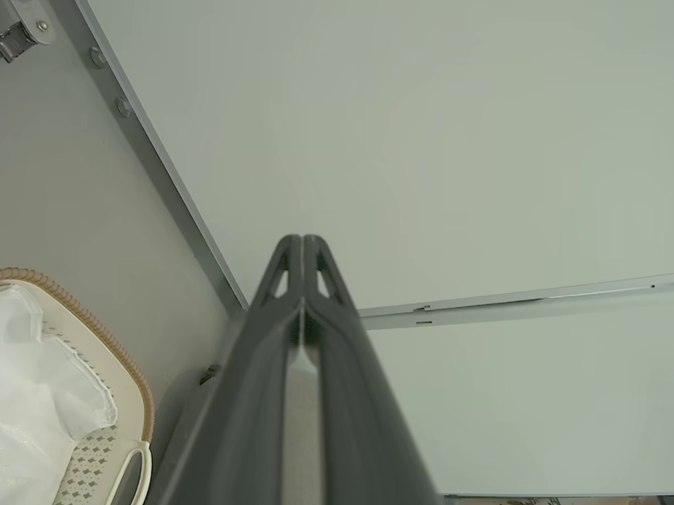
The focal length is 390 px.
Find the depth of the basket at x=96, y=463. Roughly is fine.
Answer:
Roughly 18 in from the viewpoint.
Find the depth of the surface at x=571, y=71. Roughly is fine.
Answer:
Roughly 23 in from the viewpoint.
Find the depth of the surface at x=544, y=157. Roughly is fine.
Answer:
Roughly 26 in from the viewpoint.
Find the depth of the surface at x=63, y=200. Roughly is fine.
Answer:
Roughly 22 in from the viewpoint.
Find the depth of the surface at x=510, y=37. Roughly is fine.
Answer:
Roughly 23 in from the viewpoint.
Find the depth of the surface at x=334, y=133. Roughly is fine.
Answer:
Roughly 26 in from the viewpoint.
